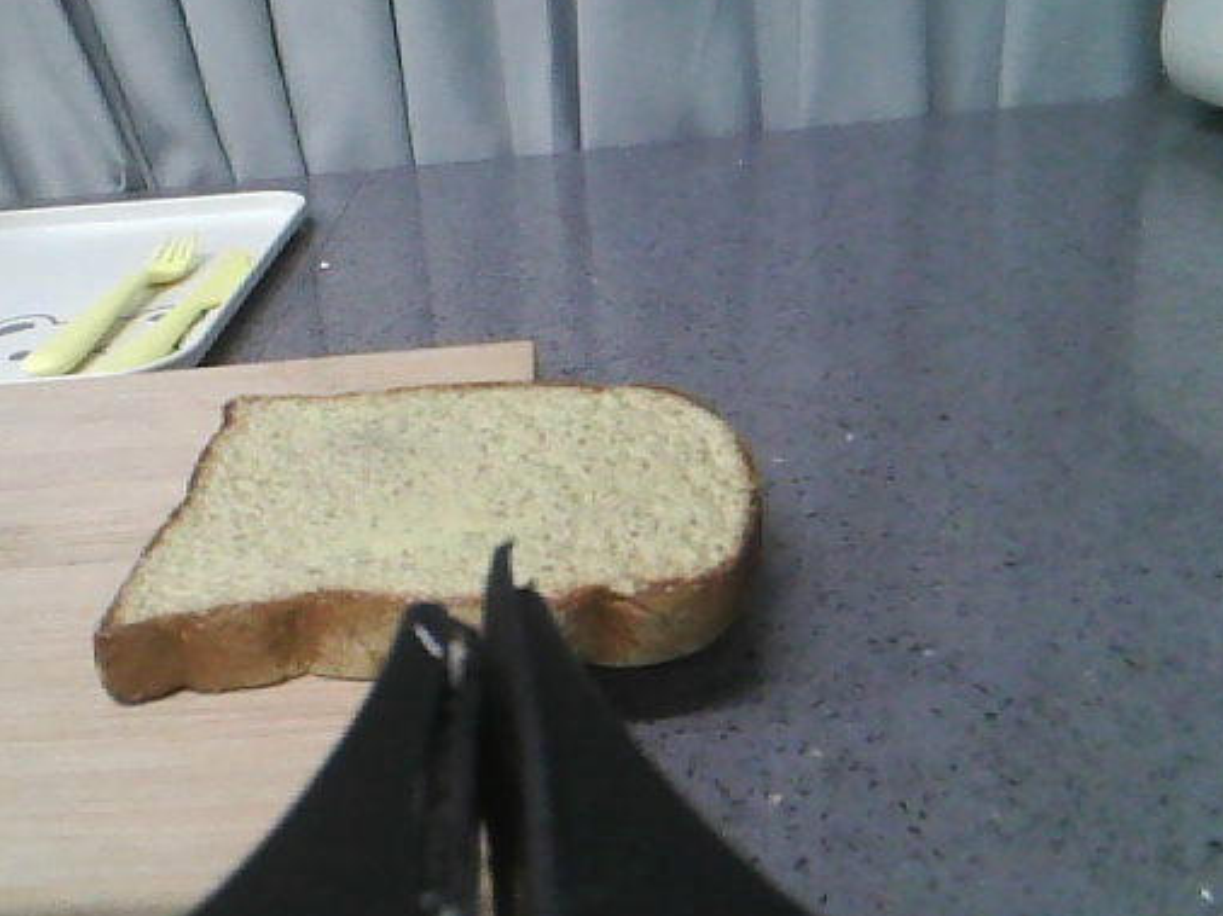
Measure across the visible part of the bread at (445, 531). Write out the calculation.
Real size ≈ 14.0 cm
Edges: (141, 553), (760, 509)
Size in the image = √((760 - 141)² + (553 - 509)²) = 621 px
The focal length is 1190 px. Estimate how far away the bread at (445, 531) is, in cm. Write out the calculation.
Distance from the camera = focal length · real size / size in the image = 1190 · 14.0 / 621 = 26.8 cm
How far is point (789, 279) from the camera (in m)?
0.495
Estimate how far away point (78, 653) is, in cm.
27.1
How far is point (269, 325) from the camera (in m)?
0.514
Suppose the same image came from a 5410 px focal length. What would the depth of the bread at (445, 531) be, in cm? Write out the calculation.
Distance from the camera = focal length · real size / size in the image = 5410 · 14.0 / 621 = 122.0 cm
